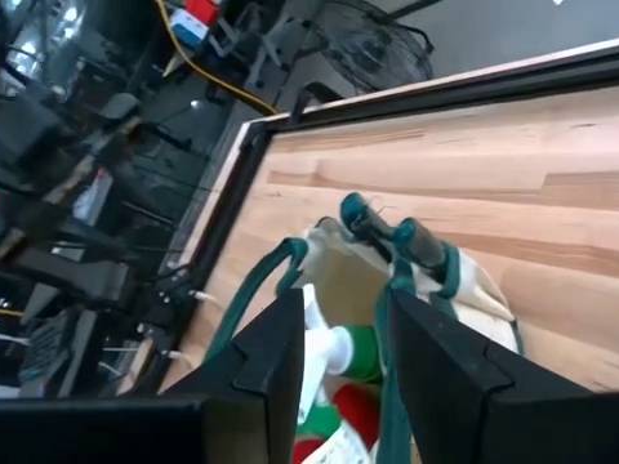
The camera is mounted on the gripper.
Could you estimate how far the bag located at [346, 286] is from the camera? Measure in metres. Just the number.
0.268
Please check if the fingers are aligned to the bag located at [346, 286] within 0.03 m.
No.
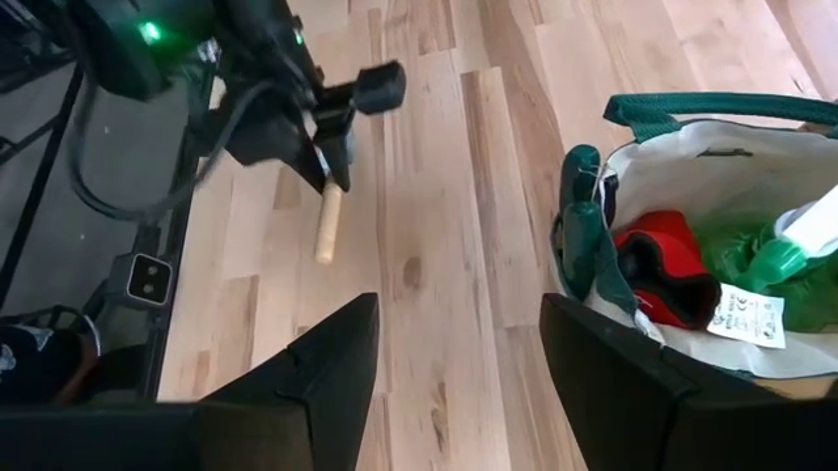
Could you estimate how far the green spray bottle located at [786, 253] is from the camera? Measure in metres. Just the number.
0.175
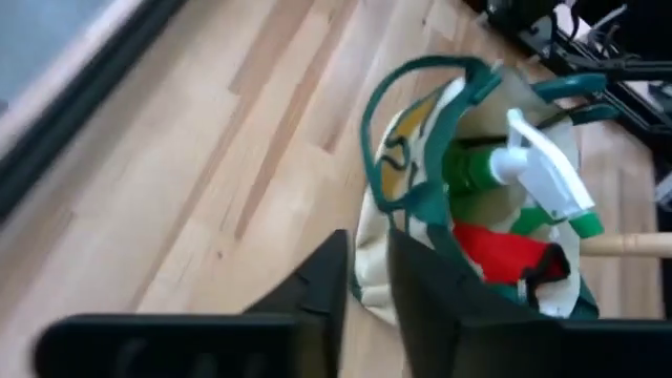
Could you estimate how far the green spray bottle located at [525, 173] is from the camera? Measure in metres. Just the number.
0.227
